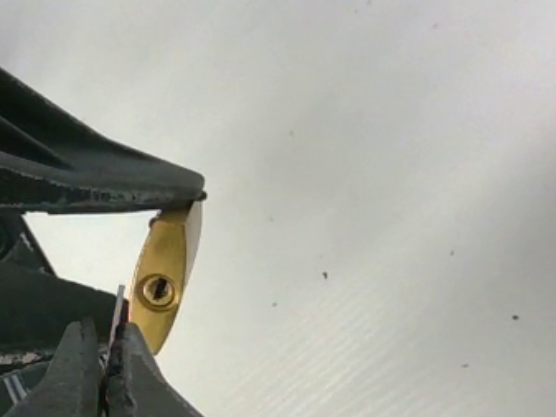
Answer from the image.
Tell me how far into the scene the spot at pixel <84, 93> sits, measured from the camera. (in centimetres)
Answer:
52.0
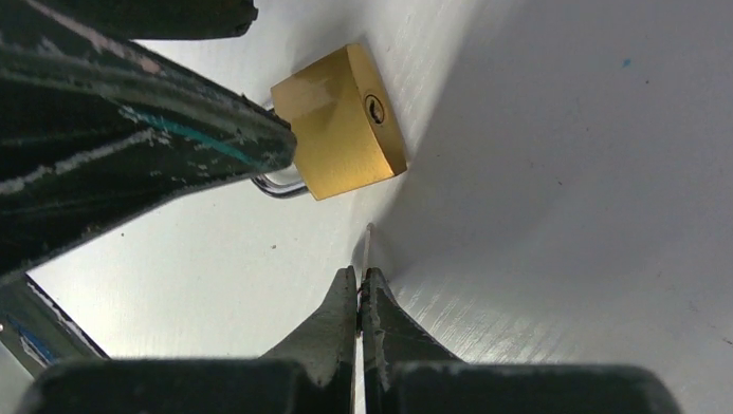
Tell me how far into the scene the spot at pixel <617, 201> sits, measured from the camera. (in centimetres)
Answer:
10.6
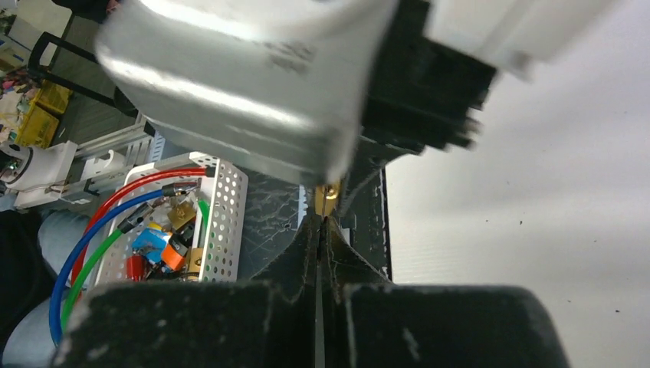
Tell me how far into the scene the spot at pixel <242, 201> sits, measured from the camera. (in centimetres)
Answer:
52.8
